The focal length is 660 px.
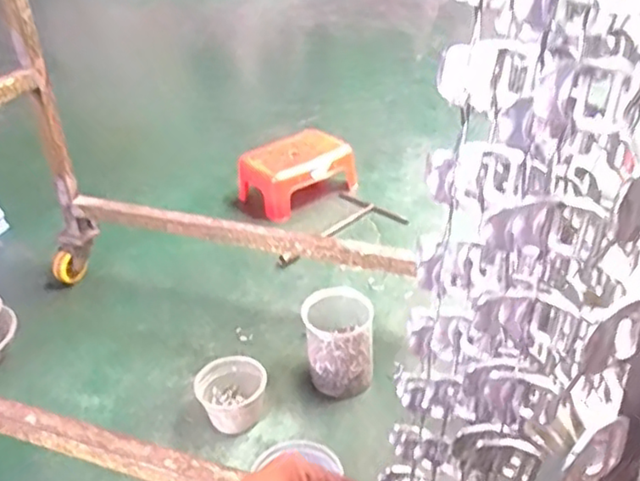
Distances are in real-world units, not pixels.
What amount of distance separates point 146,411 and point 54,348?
27.4 cm

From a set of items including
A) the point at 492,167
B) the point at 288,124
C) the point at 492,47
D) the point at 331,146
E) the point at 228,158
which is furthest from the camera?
the point at 288,124

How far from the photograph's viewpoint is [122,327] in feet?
3.928

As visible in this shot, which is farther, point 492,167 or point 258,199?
point 258,199

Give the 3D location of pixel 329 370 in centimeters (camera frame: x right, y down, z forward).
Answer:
(1.4, 19.7, 100.4)

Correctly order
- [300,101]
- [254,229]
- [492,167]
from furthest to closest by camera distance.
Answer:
[300,101], [254,229], [492,167]

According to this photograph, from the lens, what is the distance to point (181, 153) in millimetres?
1726

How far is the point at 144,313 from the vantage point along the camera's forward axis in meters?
1.218

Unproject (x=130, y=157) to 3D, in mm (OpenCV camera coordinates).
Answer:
(-481, -211, 1684)

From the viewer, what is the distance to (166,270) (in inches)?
53.26

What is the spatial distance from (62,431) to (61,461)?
7.52 inches

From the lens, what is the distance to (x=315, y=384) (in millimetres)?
1029

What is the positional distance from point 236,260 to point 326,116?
2.794 feet

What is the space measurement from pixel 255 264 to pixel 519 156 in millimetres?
1046

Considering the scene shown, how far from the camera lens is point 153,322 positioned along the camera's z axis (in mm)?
1196

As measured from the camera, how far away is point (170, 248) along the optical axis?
1.367 m

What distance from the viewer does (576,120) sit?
0.904 ft

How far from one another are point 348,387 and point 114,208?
0.581m

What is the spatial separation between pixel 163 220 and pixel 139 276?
184 millimetres

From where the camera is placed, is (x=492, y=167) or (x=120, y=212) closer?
(x=492, y=167)

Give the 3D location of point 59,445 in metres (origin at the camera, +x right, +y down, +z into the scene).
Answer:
(-0.308, 0.243, 0.781)

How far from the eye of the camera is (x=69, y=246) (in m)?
1.313

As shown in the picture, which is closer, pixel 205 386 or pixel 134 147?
pixel 205 386
